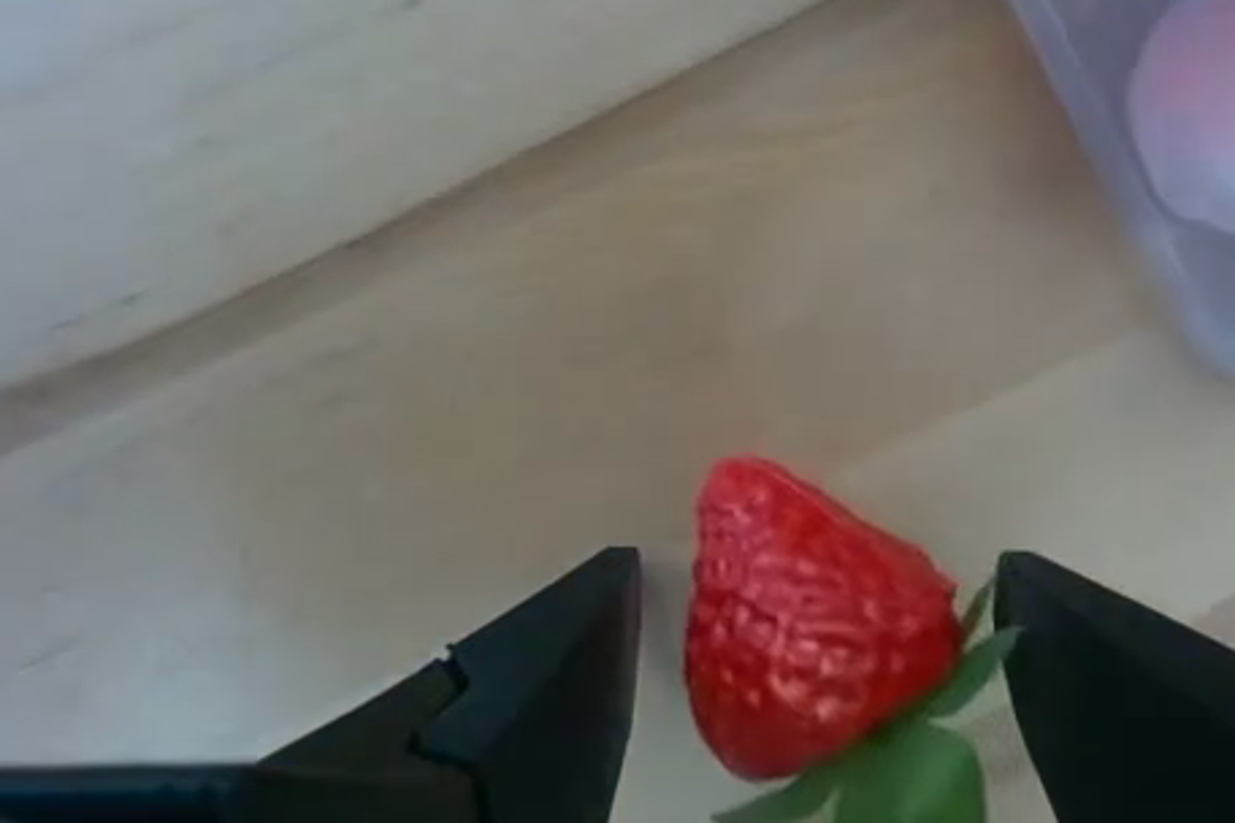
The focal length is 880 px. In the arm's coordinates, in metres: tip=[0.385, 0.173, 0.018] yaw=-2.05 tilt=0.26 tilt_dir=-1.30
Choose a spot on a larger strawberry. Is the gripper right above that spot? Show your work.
Larger strawberry: pixel (827, 632)
Spot straight below the gripper: (822, 588)
Offset right in the image ≈ -0.003 m
Offset up in the image ≈ 0.000 m
Image right, in the arm's axes = (cos(yaw), sin(yaw)) = (cos(-2.05), sin(-2.05)) = (-0.461, -0.887)
Image up, in the arm's axes = (-sin(yaw), cos(yaw)) = (0.887, -0.461)
Move = offset right × image right + offset up × image up = -0.003 × (-0.461, -0.887) + 0.000 × (0.887, -0.461) = (0.001, 0.003) m
Goal = tip + move = (0.385, 0.173) + (0.001, 0.003) = (0.386, 0.176) m
Distance to move = √(0.001² + 0.003²) = 0.003 m
Lined up (within 0.02 m)? 0.003 < 0.02, so yes
